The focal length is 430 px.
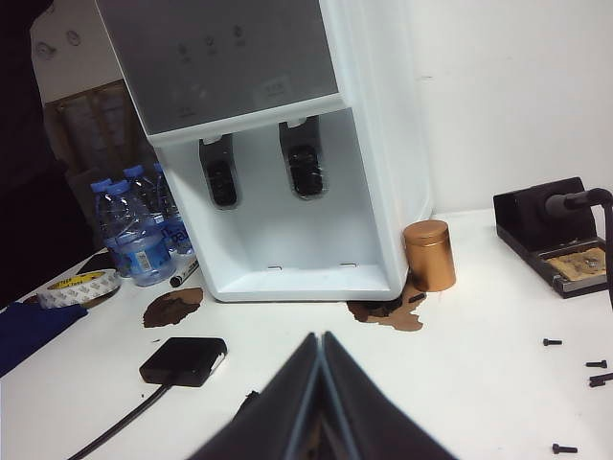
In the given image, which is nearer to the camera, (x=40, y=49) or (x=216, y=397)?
(x=216, y=397)

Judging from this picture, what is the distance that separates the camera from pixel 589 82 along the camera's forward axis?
20.43 inches

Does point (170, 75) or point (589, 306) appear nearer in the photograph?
point (589, 306)

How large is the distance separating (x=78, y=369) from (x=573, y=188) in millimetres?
572

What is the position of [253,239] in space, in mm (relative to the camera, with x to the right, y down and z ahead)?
(-73, 13, 546)

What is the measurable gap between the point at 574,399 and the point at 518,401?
1.40 inches

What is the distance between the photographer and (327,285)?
494 millimetres

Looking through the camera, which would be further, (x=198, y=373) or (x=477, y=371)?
(x=198, y=373)

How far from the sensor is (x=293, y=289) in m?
0.507

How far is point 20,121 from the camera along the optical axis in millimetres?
1012

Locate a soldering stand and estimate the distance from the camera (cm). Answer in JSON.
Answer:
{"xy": [550, 235], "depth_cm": 45.4}

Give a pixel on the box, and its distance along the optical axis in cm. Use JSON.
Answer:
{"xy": [183, 360], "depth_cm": 42.1}

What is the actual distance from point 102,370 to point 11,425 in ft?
0.311

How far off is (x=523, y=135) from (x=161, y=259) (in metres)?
0.547

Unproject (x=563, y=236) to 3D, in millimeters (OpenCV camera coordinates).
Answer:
(260, 7, 452)

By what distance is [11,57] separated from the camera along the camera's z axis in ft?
3.149

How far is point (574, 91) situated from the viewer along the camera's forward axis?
0.529 m

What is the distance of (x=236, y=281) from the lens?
0.563 meters

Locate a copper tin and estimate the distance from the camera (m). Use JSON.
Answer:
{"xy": [427, 255], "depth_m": 0.447}

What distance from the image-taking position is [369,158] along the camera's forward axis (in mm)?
401
